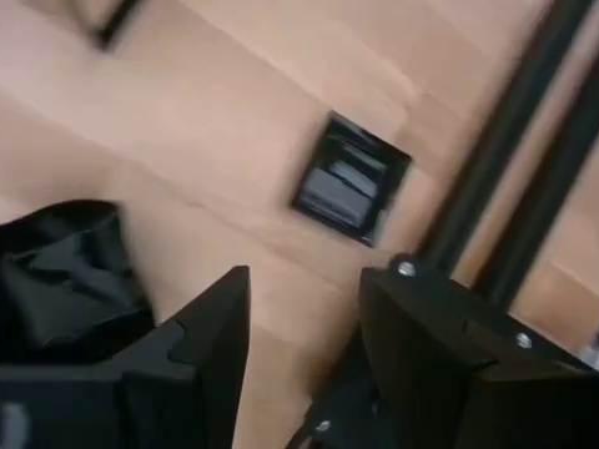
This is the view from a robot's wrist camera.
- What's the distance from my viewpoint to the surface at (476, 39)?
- Roughly 0.284 m.
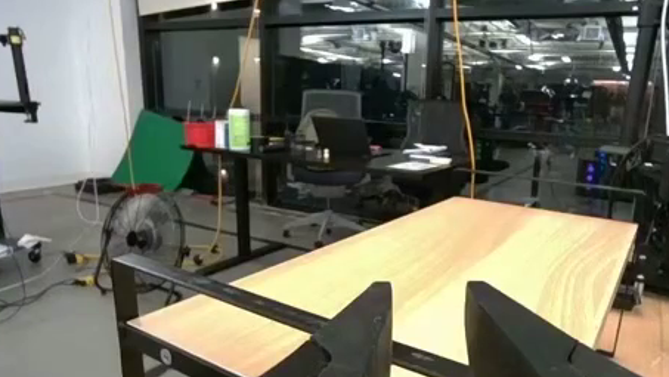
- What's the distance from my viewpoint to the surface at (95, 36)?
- Roughly 4.457 m.
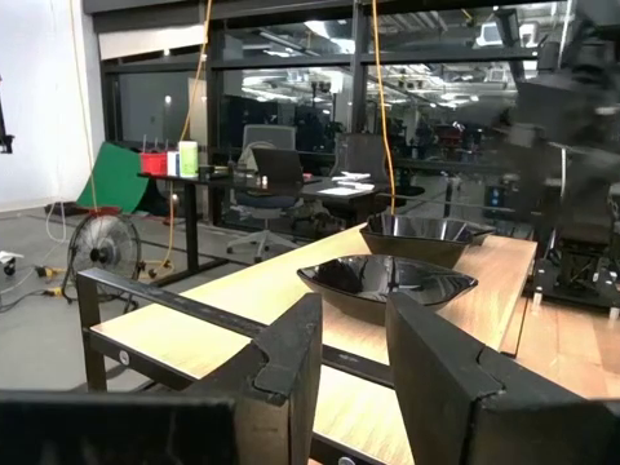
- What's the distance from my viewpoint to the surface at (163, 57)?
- Roughly 4.439 m.
